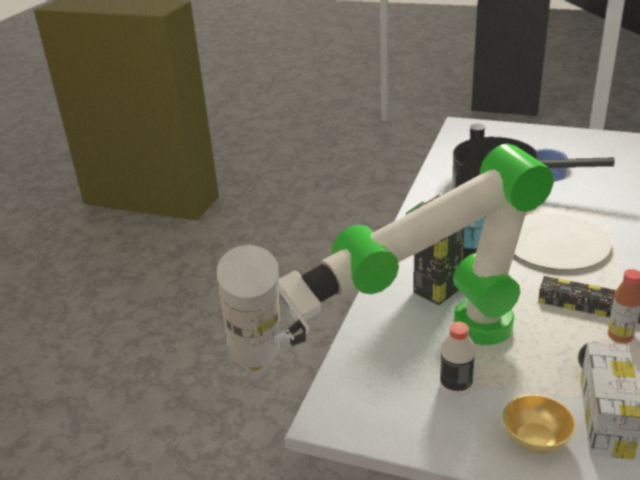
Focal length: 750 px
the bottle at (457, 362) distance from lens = 4.0 feet.
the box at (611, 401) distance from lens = 3.7 feet.
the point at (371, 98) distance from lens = 14.0 feet.
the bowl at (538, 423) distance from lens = 3.9 feet.
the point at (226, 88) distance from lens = 14.8 feet.
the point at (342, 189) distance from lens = 11.1 feet.
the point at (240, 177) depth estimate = 11.6 feet.
